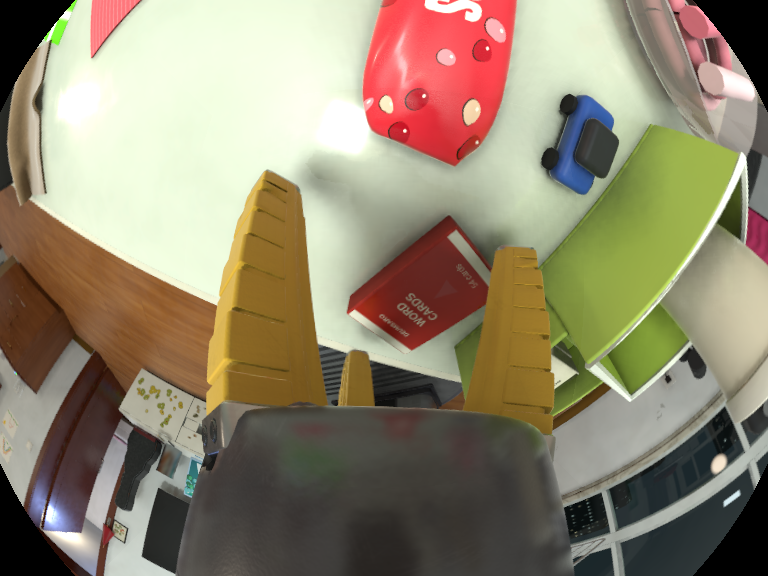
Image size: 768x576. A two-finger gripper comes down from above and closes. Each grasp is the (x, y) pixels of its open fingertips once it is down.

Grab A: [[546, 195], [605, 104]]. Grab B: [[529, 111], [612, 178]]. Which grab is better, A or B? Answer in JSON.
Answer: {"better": "A", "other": "blocked"}

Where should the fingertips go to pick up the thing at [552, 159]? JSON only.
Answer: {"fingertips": [[536, 183], [603, 101]]}

